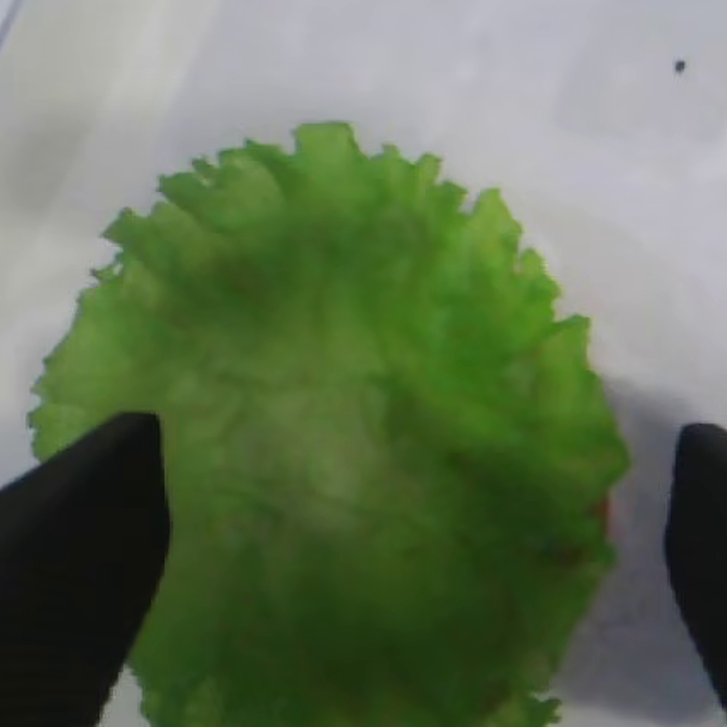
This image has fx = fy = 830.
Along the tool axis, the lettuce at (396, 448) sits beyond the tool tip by 2 centimeters.
